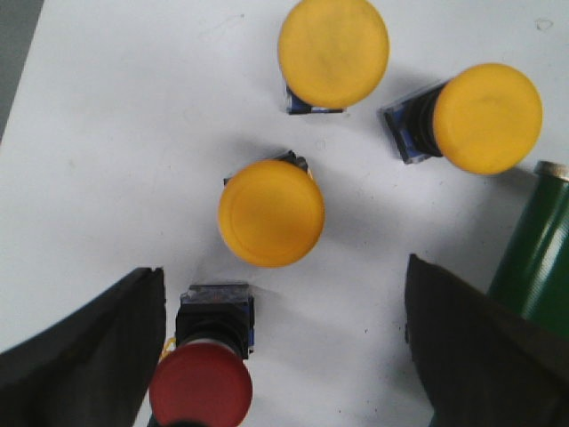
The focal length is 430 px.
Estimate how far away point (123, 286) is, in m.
0.10
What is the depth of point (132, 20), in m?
0.21
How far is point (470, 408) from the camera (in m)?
0.08
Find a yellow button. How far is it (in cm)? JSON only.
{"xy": [332, 40], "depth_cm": 14.7}
